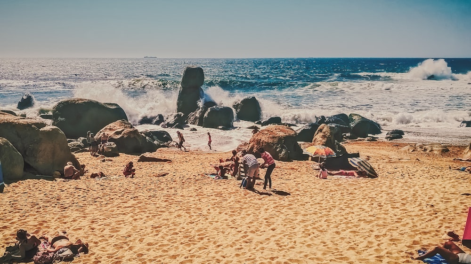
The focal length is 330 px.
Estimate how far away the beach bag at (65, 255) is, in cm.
609.4
